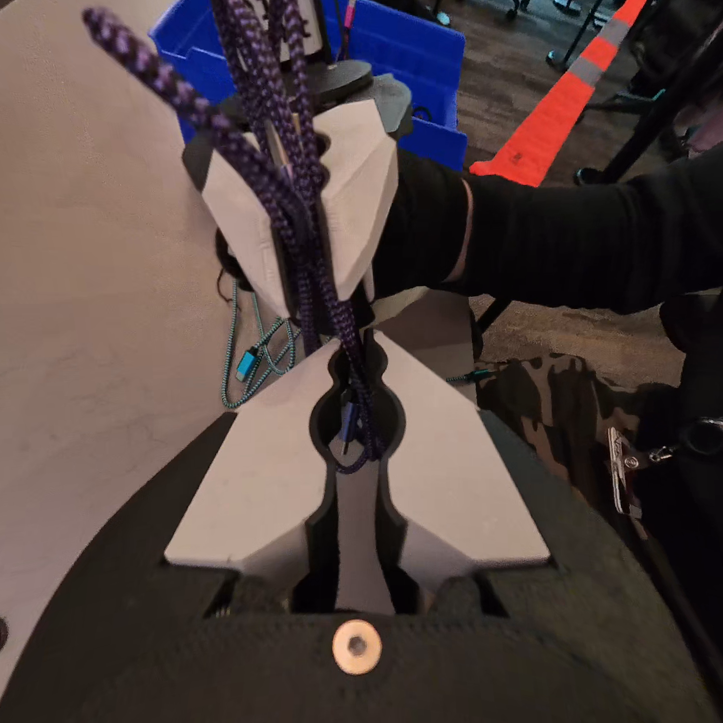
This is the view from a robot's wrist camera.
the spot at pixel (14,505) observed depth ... 22.9 cm
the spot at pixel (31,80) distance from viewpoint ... 41.8 cm
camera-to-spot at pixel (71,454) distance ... 25.0 cm
